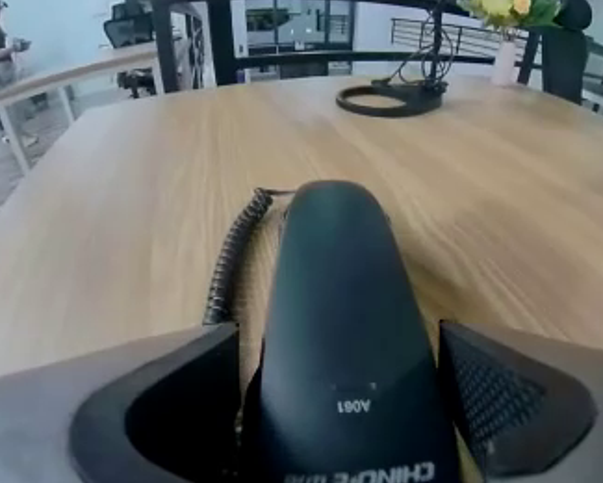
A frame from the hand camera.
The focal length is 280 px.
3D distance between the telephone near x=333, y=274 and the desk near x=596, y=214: 11.0 inches
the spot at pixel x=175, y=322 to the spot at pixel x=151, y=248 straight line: 2.6 inches
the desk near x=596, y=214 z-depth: 7.1 inches
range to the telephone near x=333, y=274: 4.1 inches
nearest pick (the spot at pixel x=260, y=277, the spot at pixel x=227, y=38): the spot at pixel x=260, y=277
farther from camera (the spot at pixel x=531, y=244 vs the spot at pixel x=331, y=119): the spot at pixel x=331, y=119
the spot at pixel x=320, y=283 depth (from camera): 4.0 inches
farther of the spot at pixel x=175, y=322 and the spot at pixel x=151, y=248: the spot at pixel x=151, y=248
